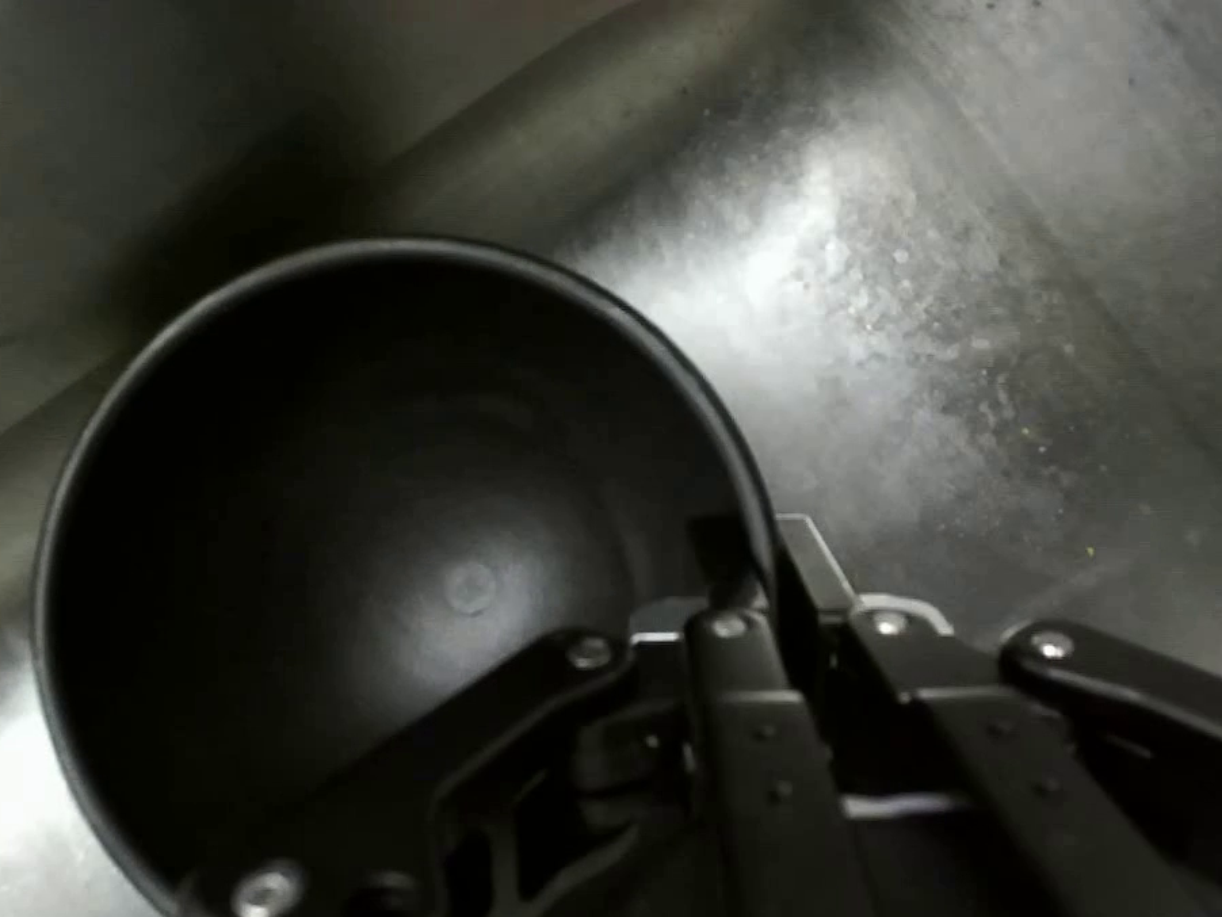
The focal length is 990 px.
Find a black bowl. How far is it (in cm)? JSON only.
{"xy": [411, 462], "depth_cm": 20.2}
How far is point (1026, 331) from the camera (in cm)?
20.8
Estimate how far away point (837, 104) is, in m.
0.21
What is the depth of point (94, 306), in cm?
17.6
